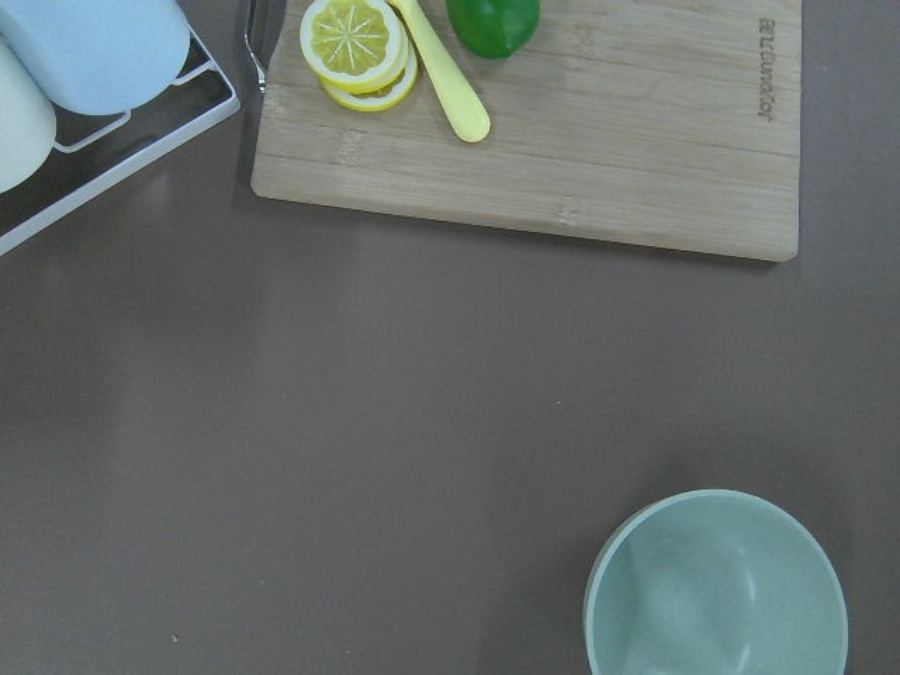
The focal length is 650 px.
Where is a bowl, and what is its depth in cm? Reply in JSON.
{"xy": [710, 584], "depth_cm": 37.7}
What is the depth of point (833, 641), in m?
0.334
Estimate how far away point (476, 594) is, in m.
0.368
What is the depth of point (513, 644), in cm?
36.6
